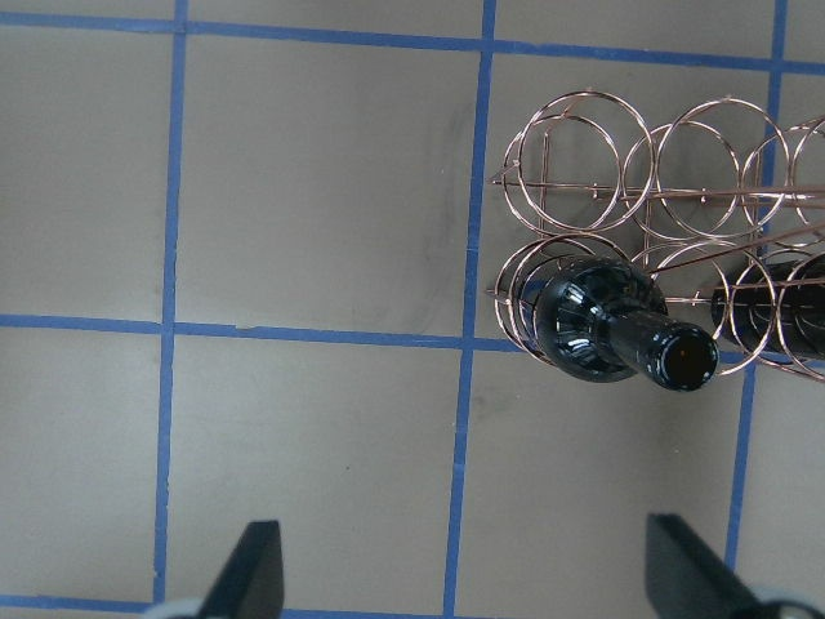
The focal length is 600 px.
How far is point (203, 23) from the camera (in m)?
0.466
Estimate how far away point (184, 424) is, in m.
0.493
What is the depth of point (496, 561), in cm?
50.8
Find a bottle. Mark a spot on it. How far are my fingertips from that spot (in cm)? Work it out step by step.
Where the fingertips would meet: pixel (459, 527), depth ≈ 16.0 cm
Bottle: pixel (597, 312), depth ≈ 30.8 cm
Ahead = object depth - fingertip depth = 30.8 - 16.0 = 14.8 cm
Right of the fingertips ≈ 8.2 cm
Down from the fingertips ≈ -5.7 cm
Straight-line distance = sqrt(ahead^2 + right^2 + down^2) = sqrt(14.8^2 + 8.2^2 + (-5.7)^2) = 17.9 cm
